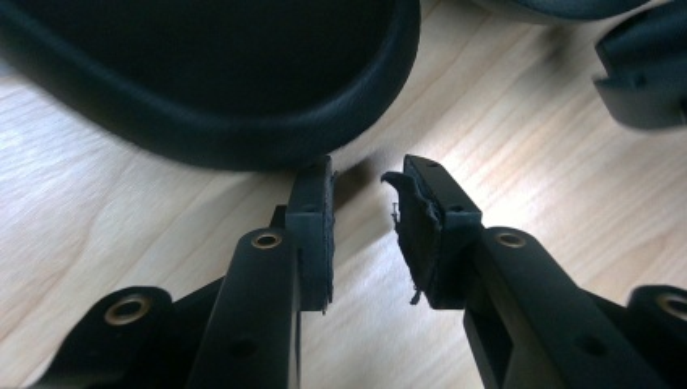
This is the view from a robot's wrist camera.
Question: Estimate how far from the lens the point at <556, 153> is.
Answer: Approx. 0.129 meters.

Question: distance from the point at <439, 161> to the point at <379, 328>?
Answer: Approx. 0.059 meters.

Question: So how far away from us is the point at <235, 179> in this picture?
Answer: Approx. 0.105 meters.

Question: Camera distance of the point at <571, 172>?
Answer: Approx. 0.130 meters.

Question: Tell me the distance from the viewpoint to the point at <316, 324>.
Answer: Approx. 0.110 meters.

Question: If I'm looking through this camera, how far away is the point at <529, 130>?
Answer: Approx. 0.127 meters.

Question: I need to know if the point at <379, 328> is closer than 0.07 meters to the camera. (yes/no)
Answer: No.

